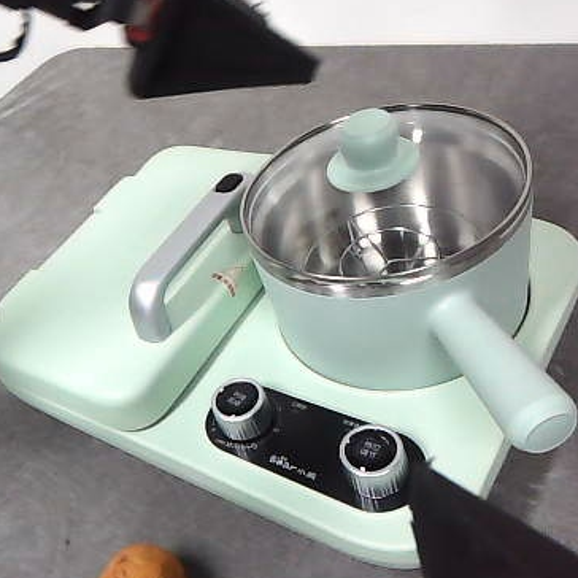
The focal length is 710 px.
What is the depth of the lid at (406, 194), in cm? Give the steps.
Physical size ≈ 15.0 cm
Endpoints: (247, 236), (528, 162)
Size in the image = √((528 - 247)² + (236 - 162)²) = 291 px
Depth = focal length × physical size / size in the image = 710 × 15.0 / 291 = 36.6 cm
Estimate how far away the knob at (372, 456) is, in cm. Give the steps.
Physical size ≈ 3.6 cm
Endpoints: (364, 426), (384, 495)
Size in the image = √((384 - 364)² + (495 - 426)²) = 72 px
Depth = focal length × physical size / size in the image = 710 × 3.6 / 72 = 35.5 cm
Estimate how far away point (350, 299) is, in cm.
36.2
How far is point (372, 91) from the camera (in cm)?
73.6
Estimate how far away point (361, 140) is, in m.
0.360
